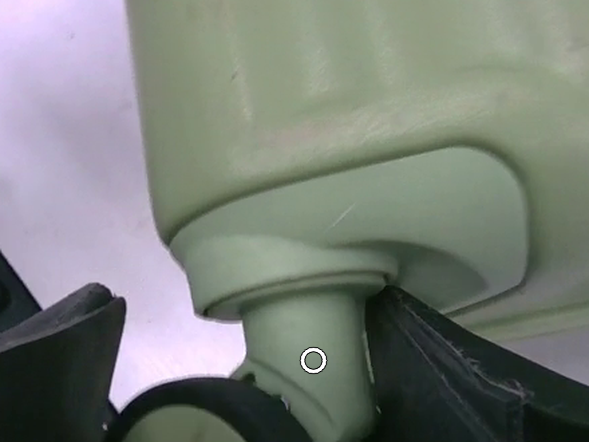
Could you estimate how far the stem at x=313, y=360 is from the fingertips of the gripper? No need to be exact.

40 millimeters.

